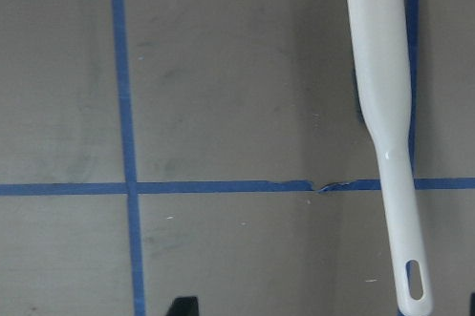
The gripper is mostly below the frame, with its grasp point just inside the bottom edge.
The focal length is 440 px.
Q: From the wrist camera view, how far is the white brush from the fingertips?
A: 21.8 centimetres
